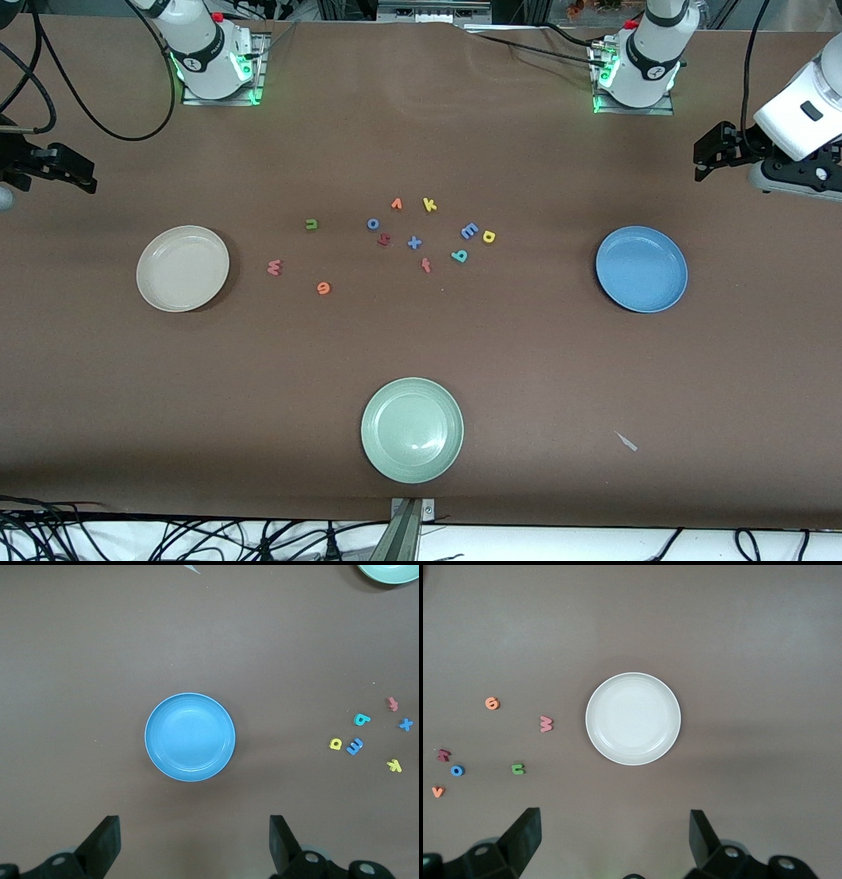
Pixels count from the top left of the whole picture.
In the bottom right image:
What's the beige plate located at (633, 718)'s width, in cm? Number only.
20
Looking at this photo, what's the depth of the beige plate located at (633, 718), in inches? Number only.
22
